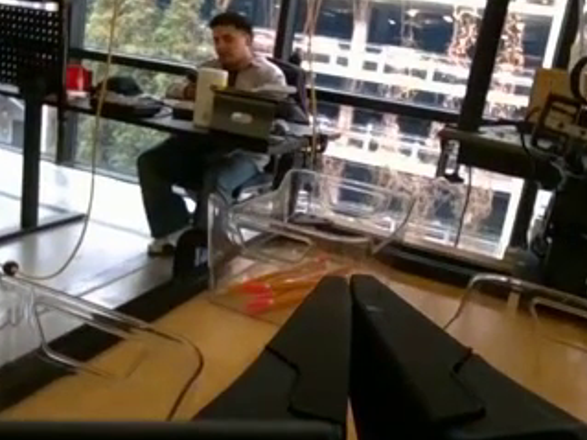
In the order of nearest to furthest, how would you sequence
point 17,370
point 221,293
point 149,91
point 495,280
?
1. point 17,370
2. point 221,293
3. point 495,280
4. point 149,91

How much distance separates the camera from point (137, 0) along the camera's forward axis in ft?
11.175

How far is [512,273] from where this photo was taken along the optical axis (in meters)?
0.783

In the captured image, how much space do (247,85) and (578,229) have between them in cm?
183.4

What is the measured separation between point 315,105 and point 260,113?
1.028m

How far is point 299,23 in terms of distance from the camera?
3.100m

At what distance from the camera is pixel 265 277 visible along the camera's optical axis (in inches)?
26.46

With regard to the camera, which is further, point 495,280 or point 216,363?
point 495,280

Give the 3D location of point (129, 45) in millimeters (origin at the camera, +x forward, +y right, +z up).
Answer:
(3514, -977, 1044)

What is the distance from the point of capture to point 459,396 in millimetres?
63

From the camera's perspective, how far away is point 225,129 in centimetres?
222.3

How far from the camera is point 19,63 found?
2.408m

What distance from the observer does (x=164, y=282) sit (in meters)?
0.601

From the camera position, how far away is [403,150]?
307.8 cm

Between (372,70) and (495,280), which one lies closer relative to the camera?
(495,280)

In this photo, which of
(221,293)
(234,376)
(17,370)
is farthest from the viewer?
(221,293)

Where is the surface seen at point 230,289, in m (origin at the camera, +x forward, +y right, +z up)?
(0.631, -0.066, -0.073)

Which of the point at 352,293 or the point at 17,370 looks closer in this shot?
the point at 352,293

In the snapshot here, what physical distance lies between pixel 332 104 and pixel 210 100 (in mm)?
1049

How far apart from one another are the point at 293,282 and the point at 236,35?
209.4cm

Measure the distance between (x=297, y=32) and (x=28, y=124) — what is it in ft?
4.727

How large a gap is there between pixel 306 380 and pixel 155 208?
3.036 m

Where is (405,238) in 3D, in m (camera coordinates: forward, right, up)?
(0.887, 0.166, -0.027)
